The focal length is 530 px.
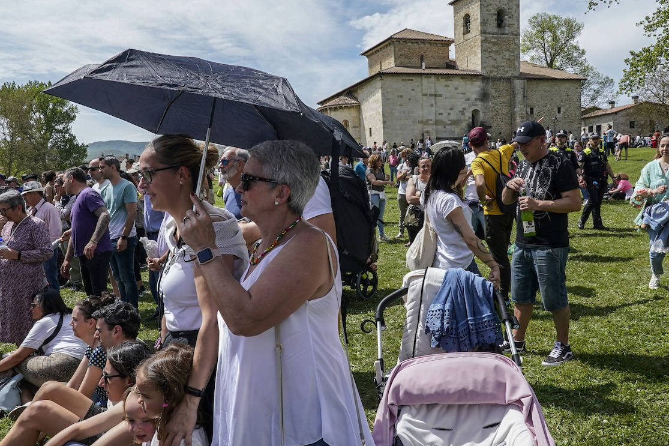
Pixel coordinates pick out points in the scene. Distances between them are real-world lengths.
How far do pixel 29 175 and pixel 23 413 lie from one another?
9.28 metres

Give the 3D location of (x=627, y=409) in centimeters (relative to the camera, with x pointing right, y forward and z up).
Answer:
(216, 389, -137)

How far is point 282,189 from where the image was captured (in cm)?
185

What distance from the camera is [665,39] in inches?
734

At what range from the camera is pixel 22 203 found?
5.71 m

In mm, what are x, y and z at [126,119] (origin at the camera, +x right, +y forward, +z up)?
(-1211, 3059, 600)

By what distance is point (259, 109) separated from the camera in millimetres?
2889

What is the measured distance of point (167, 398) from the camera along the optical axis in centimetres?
225

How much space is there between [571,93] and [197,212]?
196 ft

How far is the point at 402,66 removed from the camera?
5288 centimetres

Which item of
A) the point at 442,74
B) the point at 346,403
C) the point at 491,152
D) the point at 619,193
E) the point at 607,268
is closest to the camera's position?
the point at 346,403

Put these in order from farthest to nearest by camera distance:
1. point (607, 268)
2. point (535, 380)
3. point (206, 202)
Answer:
point (607, 268) > point (535, 380) > point (206, 202)

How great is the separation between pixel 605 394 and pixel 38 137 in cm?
6828

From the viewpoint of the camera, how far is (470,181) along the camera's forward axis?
7.15m

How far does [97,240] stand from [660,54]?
20.1 meters

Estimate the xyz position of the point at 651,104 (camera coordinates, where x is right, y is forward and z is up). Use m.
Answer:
(32.16, 53.80, 12.07)

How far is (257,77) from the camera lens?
2.34 m

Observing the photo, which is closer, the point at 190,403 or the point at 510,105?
the point at 190,403

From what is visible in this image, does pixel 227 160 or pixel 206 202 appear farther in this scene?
pixel 227 160

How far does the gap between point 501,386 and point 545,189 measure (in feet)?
7.15

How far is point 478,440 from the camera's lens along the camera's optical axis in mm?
2834

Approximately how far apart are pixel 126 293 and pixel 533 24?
6526cm

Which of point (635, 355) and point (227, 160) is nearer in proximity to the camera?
point (227, 160)
